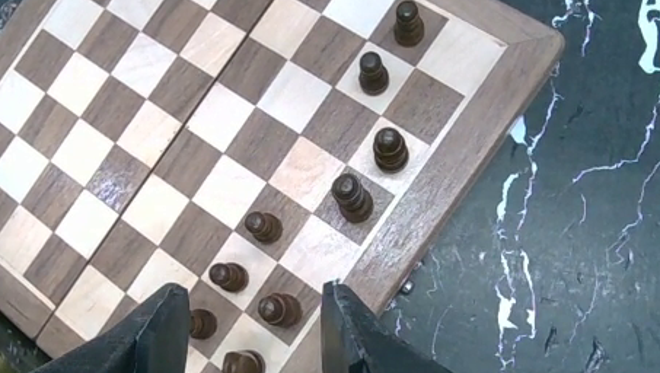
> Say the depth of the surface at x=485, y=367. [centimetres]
32 centimetres
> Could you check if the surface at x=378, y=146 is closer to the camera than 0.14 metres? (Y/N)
N
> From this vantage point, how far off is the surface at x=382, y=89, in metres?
0.33 metres
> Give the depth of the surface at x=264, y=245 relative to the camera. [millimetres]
324 millimetres
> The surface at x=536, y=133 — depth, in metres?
0.34 metres
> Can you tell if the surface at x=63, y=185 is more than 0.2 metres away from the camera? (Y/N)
Y
